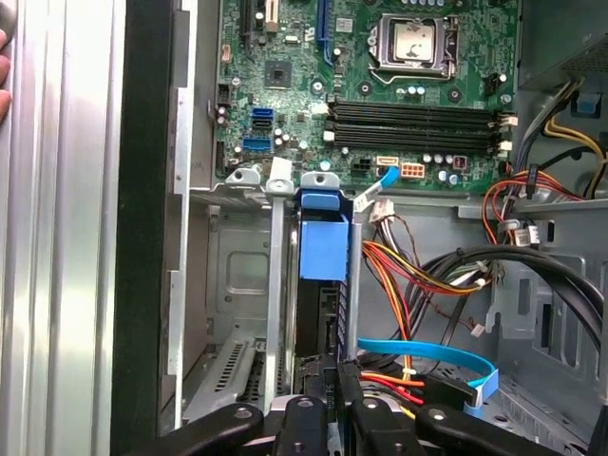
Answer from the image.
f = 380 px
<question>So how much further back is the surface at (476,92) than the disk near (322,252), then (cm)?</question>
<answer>14.5 cm.</answer>
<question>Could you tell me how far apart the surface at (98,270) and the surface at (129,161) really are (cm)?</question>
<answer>21.8 cm.</answer>
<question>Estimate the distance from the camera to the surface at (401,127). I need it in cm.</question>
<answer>31.3 cm.</answer>
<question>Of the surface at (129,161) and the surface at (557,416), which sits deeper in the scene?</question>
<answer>The surface at (557,416).</answer>
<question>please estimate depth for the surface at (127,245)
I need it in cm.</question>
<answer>15.3 cm.</answer>
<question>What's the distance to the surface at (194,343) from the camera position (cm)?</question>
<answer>26.8 cm.</answer>
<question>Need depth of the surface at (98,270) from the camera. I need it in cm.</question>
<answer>33.0 cm.</answer>
